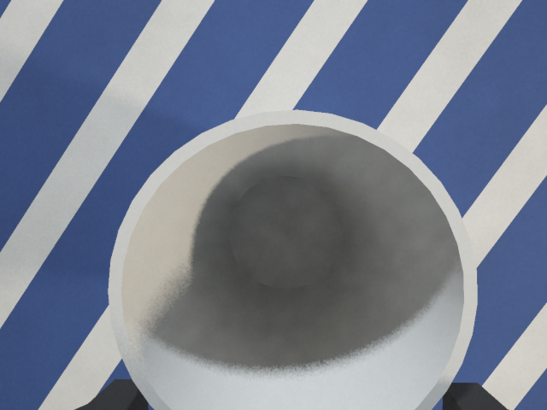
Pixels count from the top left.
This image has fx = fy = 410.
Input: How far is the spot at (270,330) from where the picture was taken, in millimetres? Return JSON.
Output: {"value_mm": 153}
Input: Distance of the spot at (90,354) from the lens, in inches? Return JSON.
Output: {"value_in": 7.9}
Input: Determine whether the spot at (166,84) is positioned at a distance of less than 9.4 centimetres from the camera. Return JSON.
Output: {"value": false}
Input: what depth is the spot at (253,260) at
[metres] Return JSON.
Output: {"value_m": 0.192}
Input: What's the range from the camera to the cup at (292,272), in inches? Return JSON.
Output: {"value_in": 7.6}
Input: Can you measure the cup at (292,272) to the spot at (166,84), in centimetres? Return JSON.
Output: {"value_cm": 10.5}
